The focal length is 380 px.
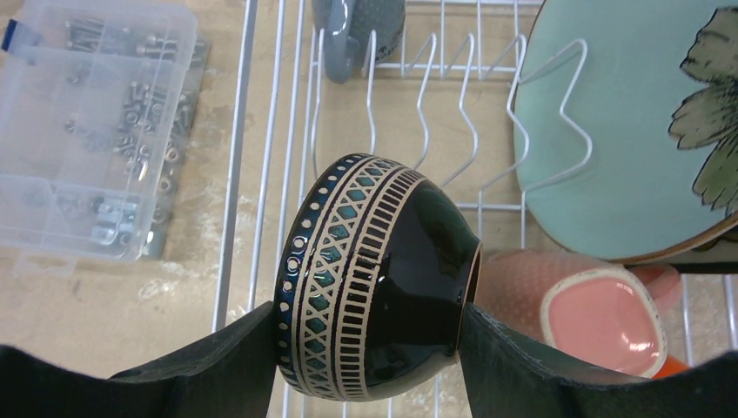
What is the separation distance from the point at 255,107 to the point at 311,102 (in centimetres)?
4.8

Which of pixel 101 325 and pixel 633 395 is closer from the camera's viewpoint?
pixel 633 395

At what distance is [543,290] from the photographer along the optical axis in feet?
0.531

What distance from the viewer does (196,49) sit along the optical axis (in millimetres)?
310

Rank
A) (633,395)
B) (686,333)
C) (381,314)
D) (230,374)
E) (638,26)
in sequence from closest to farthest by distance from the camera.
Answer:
(633,395) → (230,374) → (381,314) → (638,26) → (686,333)

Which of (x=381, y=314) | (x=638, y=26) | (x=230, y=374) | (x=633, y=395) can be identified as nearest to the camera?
(x=633, y=395)

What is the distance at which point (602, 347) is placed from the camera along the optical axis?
157 millimetres

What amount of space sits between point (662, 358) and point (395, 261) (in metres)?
0.130

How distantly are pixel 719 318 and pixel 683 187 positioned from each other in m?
0.185

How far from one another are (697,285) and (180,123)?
0.420 meters

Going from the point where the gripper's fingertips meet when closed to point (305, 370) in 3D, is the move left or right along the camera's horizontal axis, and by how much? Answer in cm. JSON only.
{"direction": "left", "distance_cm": 2.1}

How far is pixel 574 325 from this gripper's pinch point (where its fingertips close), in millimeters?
88

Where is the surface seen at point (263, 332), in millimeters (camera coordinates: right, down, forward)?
(-33, 34, 109)

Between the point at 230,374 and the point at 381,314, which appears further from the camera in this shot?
the point at 381,314

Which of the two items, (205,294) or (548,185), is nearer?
(548,185)

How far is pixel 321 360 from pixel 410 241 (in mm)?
47

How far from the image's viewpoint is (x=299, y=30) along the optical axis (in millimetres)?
327

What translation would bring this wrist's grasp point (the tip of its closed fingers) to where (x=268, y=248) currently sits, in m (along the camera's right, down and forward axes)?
(-0.082, -0.009, 0.152)

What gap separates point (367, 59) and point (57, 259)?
294 millimetres

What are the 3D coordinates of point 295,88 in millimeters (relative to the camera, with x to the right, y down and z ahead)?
(-68, -106, 320)

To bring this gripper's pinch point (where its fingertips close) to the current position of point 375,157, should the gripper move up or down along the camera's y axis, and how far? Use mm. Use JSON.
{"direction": "up", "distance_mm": 57}

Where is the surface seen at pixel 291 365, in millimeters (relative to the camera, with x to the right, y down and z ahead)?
(-28, 50, 125)

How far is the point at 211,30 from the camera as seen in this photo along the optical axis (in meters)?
0.334

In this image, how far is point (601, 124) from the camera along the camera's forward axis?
0.216 metres

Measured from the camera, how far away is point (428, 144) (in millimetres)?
304

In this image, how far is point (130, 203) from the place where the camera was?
0.292m

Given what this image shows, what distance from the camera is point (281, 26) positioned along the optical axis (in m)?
0.327
